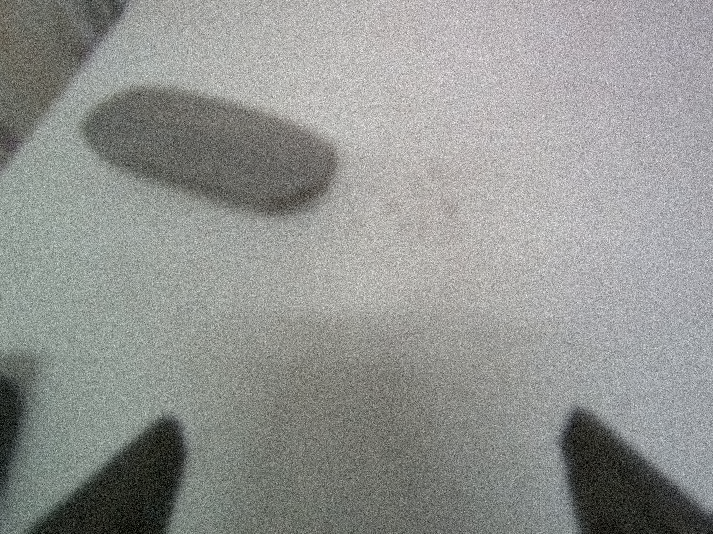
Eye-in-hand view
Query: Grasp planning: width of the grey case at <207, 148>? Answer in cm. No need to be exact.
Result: 6
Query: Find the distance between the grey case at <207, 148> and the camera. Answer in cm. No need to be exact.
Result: 22
